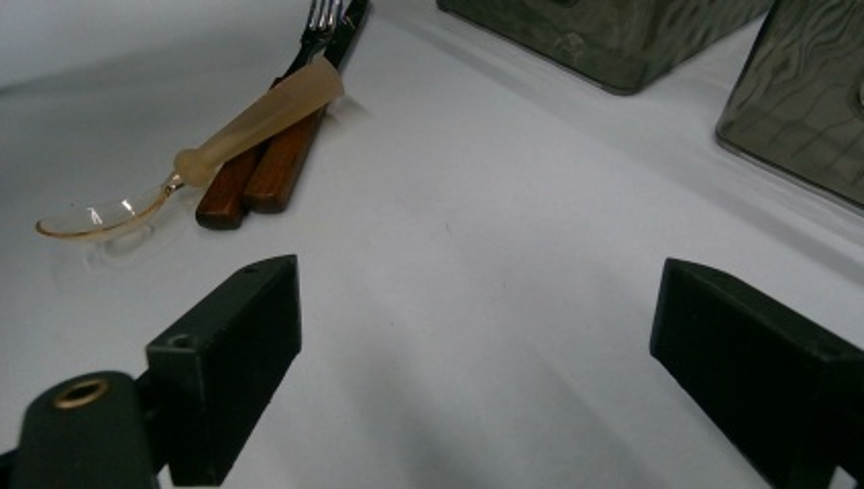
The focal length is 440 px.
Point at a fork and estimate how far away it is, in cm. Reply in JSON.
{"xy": [221, 210], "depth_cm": 16.9}
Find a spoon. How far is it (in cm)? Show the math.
Location: (94, 223)
Edge pixels: (64, 237), (339, 77)
Size in pixels = √((339 - 64)² + (237 - 77)²) = 318 px
Physical size ≈ 12.1 cm
Depth = focal length × physical size / size in pixels = 440 × 12.1 / 318 = 16.7 cm
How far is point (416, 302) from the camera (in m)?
0.145
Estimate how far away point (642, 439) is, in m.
0.112
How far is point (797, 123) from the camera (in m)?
0.151
